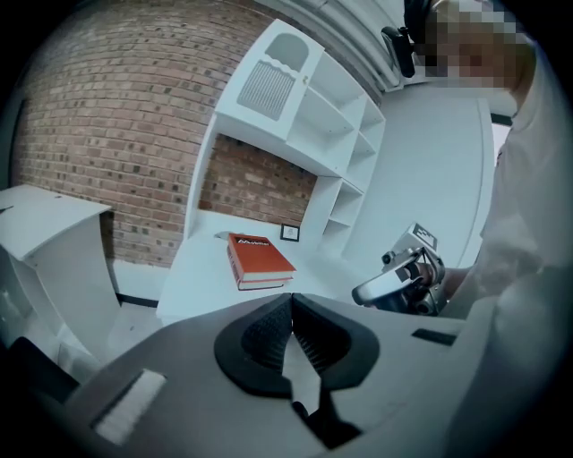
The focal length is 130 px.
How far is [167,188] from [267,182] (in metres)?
0.604

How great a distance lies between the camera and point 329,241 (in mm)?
1088

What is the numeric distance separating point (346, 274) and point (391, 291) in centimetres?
64.3

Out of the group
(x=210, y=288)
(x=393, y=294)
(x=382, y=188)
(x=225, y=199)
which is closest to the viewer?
(x=393, y=294)

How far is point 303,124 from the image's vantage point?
0.750 meters

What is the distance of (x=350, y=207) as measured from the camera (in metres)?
0.972

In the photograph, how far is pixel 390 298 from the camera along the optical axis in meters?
0.143

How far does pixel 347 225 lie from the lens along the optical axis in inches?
38.03

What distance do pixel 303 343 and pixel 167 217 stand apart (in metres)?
0.927

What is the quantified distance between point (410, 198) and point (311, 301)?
1.260 m

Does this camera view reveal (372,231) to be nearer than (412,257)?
No

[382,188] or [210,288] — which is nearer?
[210,288]

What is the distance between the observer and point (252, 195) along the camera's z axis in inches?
33.20

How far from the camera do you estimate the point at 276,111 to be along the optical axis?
0.445 metres

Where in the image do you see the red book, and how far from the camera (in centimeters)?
[260, 258], 41.1 centimeters

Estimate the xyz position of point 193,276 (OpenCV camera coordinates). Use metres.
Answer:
(-0.271, 0.141, 0.324)

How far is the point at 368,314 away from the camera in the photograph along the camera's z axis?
0.062 m

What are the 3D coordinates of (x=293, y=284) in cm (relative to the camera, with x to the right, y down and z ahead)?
(1.4, 21.0, 46.9)
